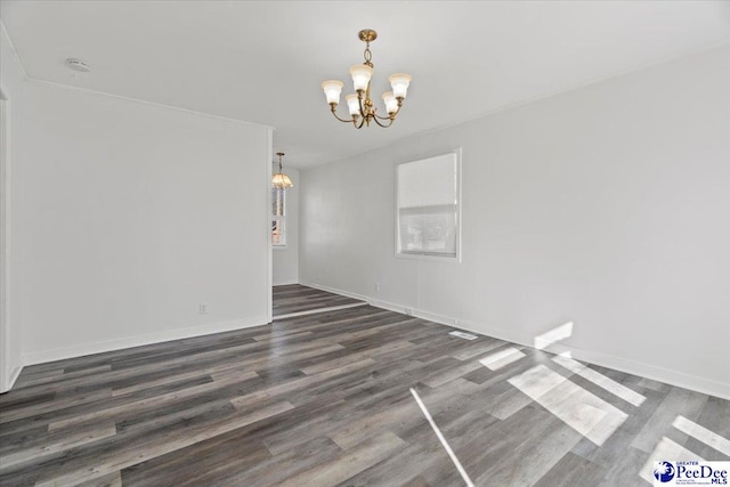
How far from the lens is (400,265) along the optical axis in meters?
5.56

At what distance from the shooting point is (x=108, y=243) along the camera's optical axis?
3705 millimetres

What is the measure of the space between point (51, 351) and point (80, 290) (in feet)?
2.08

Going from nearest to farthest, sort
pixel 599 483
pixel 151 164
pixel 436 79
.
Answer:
1. pixel 599 483
2. pixel 436 79
3. pixel 151 164

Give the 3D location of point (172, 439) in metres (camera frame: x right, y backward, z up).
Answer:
(-1.19, -2.13, -1.22)

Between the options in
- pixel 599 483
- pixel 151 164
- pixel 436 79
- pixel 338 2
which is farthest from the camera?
pixel 151 164

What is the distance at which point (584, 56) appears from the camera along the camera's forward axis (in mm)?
2857

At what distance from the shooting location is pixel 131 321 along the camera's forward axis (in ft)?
12.6

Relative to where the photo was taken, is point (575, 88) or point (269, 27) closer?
point (269, 27)

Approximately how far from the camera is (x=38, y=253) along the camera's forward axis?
3.32m

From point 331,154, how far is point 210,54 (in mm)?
3727

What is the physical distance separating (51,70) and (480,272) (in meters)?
4.90

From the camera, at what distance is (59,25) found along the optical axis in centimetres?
246

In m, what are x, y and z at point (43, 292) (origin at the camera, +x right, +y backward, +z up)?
(-3.14, -3.36, -0.48)

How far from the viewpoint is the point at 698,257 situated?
109 inches

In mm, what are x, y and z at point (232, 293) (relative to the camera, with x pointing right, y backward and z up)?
(-1757, -4547, -664)

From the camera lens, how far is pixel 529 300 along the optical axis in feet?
12.7

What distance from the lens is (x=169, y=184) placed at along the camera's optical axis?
4.07 metres

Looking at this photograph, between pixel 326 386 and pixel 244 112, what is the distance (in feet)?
10.8

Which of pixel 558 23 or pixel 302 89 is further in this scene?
pixel 302 89

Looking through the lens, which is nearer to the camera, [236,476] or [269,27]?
[236,476]

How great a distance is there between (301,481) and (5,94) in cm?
353

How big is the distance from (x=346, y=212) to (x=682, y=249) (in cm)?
497
